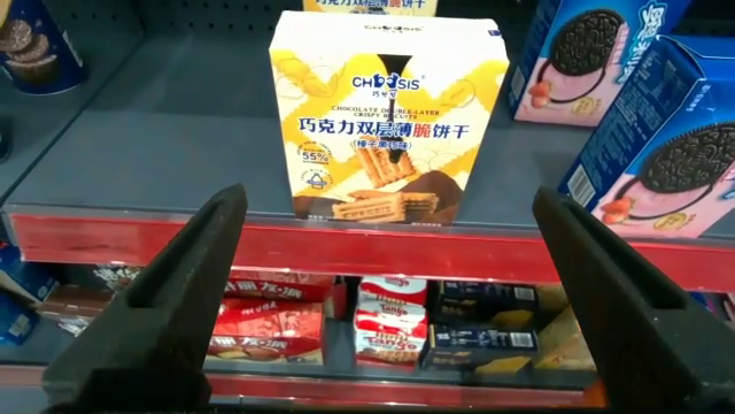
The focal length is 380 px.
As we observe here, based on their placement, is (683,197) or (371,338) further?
(371,338)

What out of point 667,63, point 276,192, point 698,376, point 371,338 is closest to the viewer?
point 698,376

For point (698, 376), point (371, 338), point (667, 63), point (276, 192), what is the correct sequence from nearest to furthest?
point (698, 376) < point (667, 63) < point (276, 192) < point (371, 338)

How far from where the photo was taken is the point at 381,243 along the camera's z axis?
24.4cm

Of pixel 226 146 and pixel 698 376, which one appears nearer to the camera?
pixel 698 376

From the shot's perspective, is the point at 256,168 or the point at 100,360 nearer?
the point at 100,360

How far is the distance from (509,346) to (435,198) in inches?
13.52

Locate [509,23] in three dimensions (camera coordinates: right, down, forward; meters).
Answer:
(0.169, -0.213, 0.434)

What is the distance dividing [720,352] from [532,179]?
9.37 inches

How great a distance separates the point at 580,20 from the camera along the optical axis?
0.27 metres

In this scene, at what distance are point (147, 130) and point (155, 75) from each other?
0.301 feet

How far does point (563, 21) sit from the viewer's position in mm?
275

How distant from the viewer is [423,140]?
0.607 ft

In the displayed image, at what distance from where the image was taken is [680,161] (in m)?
0.20

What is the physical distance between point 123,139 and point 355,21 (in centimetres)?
24.8

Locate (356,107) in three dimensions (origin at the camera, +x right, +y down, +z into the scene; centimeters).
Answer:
(-0.4, -4.5, 17.0)

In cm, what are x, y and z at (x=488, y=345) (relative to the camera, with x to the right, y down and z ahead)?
(15.6, 17.5, 46.9)

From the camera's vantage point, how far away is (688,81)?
0.568 ft

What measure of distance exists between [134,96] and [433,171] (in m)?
0.31

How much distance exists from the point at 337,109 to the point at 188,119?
0.727 feet

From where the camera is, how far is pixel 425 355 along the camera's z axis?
0.48m

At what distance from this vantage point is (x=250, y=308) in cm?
47.7

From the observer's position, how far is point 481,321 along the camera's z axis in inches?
20.49
